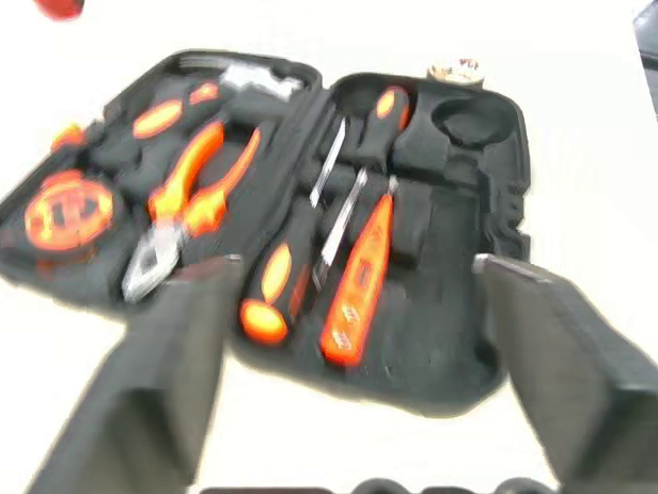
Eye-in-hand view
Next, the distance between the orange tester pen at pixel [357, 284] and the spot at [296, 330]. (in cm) 4 centimeters
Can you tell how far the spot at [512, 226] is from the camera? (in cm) 23 centimeters
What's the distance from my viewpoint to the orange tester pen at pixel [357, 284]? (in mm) 205 millimeters
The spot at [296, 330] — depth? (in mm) 192 millimeters
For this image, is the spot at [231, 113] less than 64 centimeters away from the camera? Yes
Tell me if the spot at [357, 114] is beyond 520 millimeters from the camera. No
